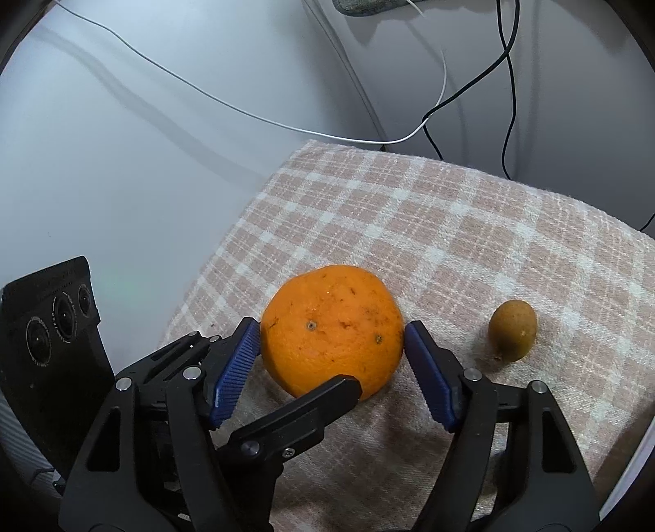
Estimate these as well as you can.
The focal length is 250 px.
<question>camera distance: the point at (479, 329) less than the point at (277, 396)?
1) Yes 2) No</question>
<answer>1) Yes</answer>
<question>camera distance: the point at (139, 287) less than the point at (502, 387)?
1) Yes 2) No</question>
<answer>2) No</answer>
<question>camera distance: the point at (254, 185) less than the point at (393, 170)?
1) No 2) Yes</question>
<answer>1) No</answer>
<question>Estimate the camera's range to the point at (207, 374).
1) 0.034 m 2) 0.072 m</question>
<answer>2) 0.072 m</answer>
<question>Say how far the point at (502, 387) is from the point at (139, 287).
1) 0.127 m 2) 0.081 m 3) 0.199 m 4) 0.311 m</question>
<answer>4) 0.311 m</answer>
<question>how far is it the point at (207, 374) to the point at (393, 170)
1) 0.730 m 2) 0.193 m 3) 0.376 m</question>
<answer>2) 0.193 m</answer>
